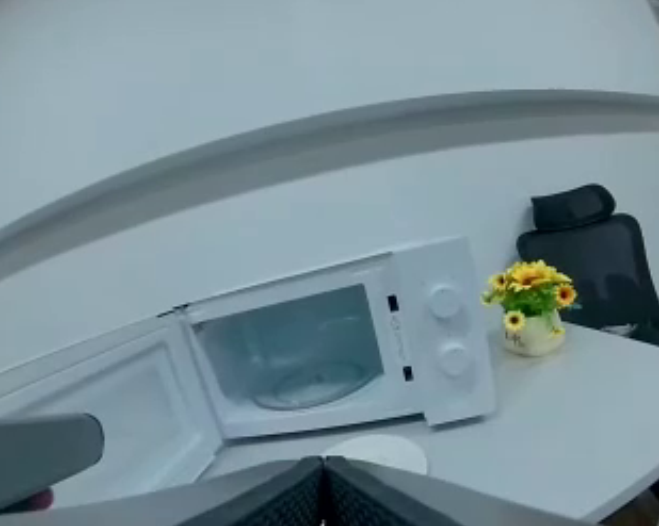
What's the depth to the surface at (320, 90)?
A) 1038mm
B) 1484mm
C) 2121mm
A
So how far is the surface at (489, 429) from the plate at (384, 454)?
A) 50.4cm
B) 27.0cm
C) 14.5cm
C
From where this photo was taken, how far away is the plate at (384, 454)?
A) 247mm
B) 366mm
B
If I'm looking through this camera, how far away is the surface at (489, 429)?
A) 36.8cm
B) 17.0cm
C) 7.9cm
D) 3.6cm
A
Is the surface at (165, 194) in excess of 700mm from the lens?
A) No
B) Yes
B
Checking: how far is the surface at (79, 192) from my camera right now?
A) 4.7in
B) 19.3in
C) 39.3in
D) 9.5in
C
